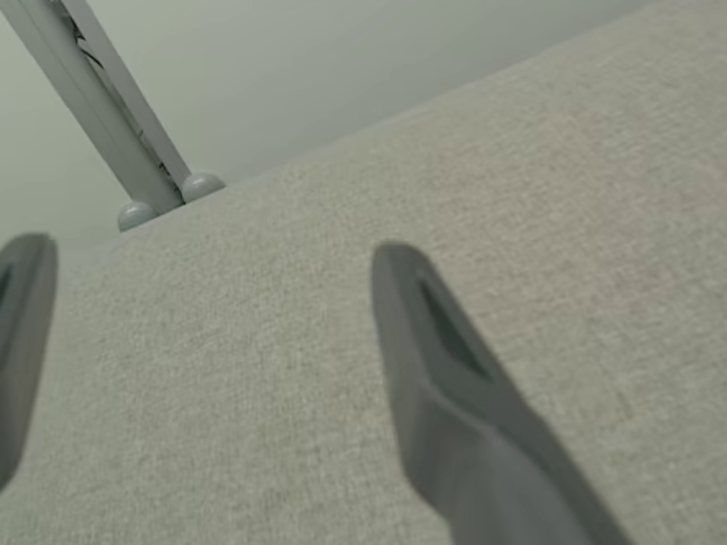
<question>Give me the range from the camera to pixel (146, 301). Reply in plain English.</question>
<answer>Looking through the camera, pixel (146, 301) is about 35.6 cm away.</answer>
<question>Which is at a greater distance from the camera, pixel (73, 407) or pixel (507, 444)? Reply in plain English.</question>
<answer>Comparing how far pixel (73, 407) and pixel (507, 444) are from the camera, the farther is pixel (73, 407).</answer>
<question>Depth order question: does pixel (374, 475) come after pixel (209, 411) going away from the camera? (Y/N)</question>
<answer>N</answer>
